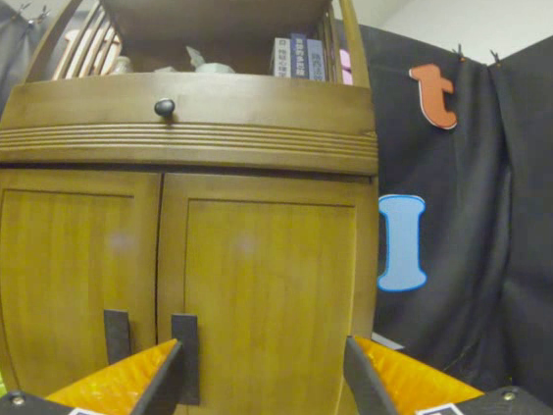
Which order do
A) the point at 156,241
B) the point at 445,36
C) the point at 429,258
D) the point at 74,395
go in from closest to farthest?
the point at 74,395 < the point at 156,241 < the point at 429,258 < the point at 445,36

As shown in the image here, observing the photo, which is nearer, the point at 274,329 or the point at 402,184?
the point at 274,329

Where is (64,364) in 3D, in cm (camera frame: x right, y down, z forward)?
(-29.7, 25.2, 31.6)

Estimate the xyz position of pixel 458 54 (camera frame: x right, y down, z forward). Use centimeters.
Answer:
(77.6, -73.3, 101.9)

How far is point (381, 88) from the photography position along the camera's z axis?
2.995 ft

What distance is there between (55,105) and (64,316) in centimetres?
34.0

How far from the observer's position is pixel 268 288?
0.378m

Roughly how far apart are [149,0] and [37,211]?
26.49 inches

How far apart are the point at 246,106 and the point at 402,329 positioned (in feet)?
2.673

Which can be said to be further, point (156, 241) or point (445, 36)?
point (445, 36)

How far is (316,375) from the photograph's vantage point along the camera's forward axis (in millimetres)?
372

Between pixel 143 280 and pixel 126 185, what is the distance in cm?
13.7

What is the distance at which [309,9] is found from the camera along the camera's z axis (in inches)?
26.17

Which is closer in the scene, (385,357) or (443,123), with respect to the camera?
(385,357)

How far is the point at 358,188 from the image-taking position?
0.411 meters

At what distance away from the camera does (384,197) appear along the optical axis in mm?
866

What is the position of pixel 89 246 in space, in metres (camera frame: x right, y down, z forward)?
(-0.239, 0.057, 0.349)

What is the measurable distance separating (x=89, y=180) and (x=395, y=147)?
82.2 centimetres

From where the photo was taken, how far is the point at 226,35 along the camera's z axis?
2.548 ft

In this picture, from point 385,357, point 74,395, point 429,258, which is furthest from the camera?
point 429,258

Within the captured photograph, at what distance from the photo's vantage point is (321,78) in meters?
0.650

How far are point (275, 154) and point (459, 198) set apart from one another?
0.767m

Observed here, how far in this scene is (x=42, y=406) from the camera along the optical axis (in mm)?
61
